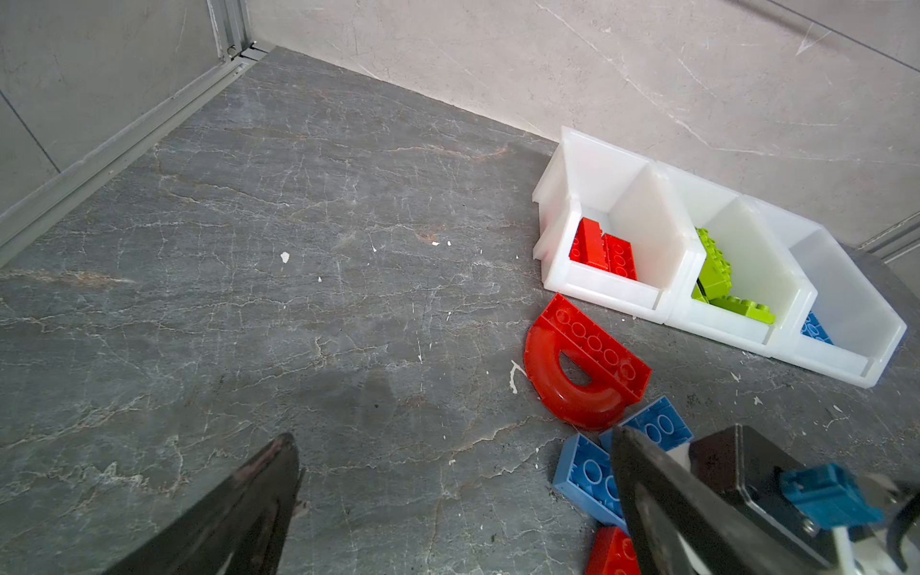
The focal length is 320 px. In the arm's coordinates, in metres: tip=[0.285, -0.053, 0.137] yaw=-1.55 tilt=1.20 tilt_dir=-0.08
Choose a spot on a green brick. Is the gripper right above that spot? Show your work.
Green brick: at (749, 308)
Where the gripper would land: (400, 518)
Gap right in the image ≈ 0.307 m
Gap up in the image ≈ 0.153 m
Image right, in the arm's axes = (cos(yaw), sin(yaw)) = (cos(-1.55), sin(-1.55)) = (0.021, -1.000)
Image up, in the arm's axes = (-sin(yaw), cos(yaw)) = (1.000, 0.021)
Move = gap right * image right + gap up * image up = 0.307 * (0.021, -1.000) + 0.153 * (1.000, 0.021) = (0.159, -0.304) m
Goal = tip + move = (0.285, -0.053) + (0.159, -0.304) = (0.444, -0.357) m
Length of the move = sqrt(0.159^2 + (-0.304)^2) = 0.343 m
Lined up (within 0.02 m)? 0.343 >= 0.02, so no
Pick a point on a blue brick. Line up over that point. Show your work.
Blue brick: at (582, 480)
Where the gripper would land: (400, 518)
Gap right in the image ≈ 0.107 m
Gap up in the image ≈ 0.017 m
Image right, in the arm's axes = (cos(yaw), sin(yaw)) = (cos(-1.55), sin(-1.55)) = (0.021, -1.000)
Image up, in the arm's axes = (-sin(yaw), cos(yaw)) = (1.000, 0.021)
Move = gap right * image right + gap up * image up = 0.107 * (0.021, -1.000) + 0.017 * (1.000, 0.021) = (0.019, -0.107) m
Goal = tip + move = (0.285, -0.053) + (0.019, -0.107) = (0.304, -0.160) m
Length of the move = sqrt(0.019^2 + (-0.107)^2) = 0.109 m
Lined up already (within 0.02 m)? 0.109 >= 0.02, so no
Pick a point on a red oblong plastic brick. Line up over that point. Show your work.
Red oblong plastic brick: at (563, 330)
Where the gripper would land: (400, 518)
Gap right in the image ≈ 0.123 m
Gap up in the image ≈ 0.123 m
Image right, in the arm's axes = (cos(yaw), sin(yaw)) = (cos(-1.55), sin(-1.55)) = (0.021, -1.000)
Image up, in the arm's axes = (-sin(yaw), cos(yaw)) = (1.000, 0.021)
Move = gap right * image right + gap up * image up = 0.123 * (0.021, -1.000) + 0.123 * (1.000, 0.021) = (0.126, -0.120) m
Goal = tip + move = (0.285, -0.053) + (0.126, -0.120) = (0.411, -0.173) m
Length of the move = sqrt(0.126^2 + (-0.120)^2) = 0.174 m
Lined up already (within 0.02 m)? 0.174 >= 0.02, so no
